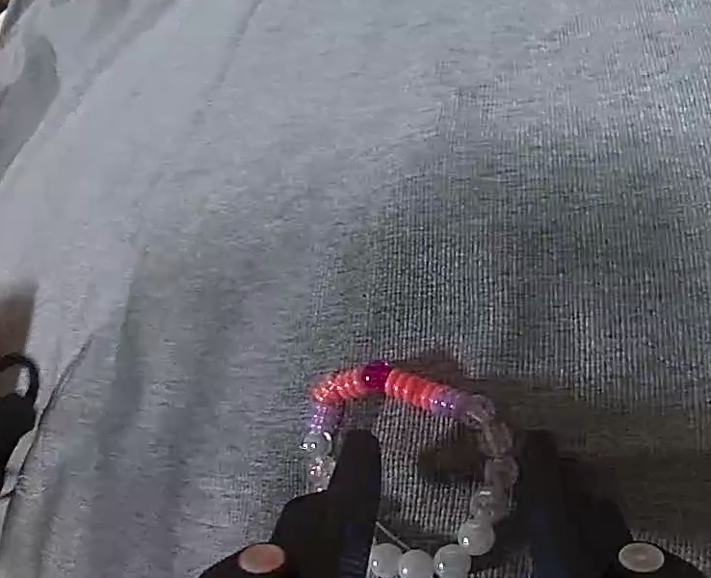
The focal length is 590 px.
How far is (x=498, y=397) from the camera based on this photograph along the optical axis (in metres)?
0.129

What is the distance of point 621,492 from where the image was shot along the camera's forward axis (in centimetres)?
10.5

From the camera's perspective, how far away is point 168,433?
18.2 centimetres

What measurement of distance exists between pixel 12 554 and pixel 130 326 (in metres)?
0.127

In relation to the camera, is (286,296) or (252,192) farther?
(252,192)

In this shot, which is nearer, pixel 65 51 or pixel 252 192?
pixel 252 192

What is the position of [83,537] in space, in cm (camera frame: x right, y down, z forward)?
(-10.3, 8.9, 18.8)

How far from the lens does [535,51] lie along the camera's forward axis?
0.169m

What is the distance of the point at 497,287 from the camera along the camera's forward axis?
5.57 inches

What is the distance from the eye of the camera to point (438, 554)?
0.116 meters

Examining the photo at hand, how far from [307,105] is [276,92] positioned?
25 millimetres

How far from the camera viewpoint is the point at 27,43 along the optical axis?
510mm

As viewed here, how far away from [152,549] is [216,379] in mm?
59

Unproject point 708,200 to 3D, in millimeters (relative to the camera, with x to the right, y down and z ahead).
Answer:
(82, -21, 120)

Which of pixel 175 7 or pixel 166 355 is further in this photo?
pixel 175 7

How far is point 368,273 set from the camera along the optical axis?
0.164 m

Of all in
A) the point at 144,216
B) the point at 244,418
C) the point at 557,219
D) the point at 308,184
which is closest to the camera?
the point at 557,219

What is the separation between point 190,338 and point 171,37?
10.14 inches

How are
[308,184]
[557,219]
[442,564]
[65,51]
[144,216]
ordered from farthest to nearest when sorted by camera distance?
1. [65,51]
2. [144,216]
3. [308,184]
4. [557,219]
5. [442,564]

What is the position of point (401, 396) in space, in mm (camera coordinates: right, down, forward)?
(10, 25, 137)

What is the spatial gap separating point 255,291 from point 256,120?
0.084m

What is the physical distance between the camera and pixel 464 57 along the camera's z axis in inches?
7.23

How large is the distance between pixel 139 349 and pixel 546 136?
0.518 ft
